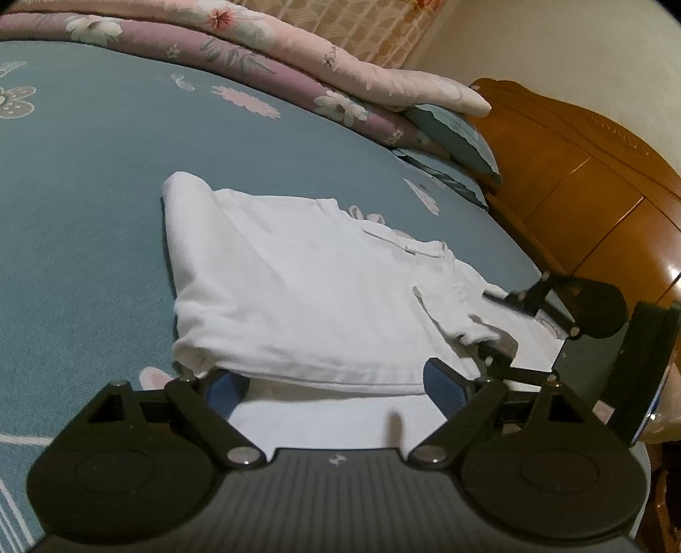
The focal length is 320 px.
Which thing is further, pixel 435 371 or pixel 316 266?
pixel 316 266

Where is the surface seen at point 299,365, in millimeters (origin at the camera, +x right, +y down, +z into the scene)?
(-18, 37, 145)

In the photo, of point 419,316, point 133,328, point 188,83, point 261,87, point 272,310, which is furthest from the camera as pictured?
point 261,87

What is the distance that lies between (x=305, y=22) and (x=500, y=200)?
1750mm

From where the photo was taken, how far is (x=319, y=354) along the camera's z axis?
15.6cm

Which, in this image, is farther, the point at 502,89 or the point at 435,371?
the point at 502,89

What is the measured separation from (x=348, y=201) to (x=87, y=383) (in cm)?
34.2

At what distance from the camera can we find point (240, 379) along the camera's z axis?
0.134 metres

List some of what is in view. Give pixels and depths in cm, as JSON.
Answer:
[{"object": "white T-shirt", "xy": [297, 297], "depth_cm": 20.5}, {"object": "teal floral sheet", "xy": [85, 204], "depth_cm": 15.9}, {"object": "wooden headboard", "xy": [596, 204], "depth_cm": 73.1}]

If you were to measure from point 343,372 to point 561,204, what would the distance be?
1.050 meters

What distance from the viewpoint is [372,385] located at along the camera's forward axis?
0.587ft

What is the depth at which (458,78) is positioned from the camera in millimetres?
1592

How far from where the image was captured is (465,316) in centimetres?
30.7

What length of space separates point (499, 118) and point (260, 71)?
106.7cm

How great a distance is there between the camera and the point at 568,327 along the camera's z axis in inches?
7.58

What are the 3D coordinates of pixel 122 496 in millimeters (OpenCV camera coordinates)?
(-39, 39, 39)

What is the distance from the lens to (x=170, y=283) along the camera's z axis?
0.162 metres

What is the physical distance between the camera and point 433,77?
0.823 meters
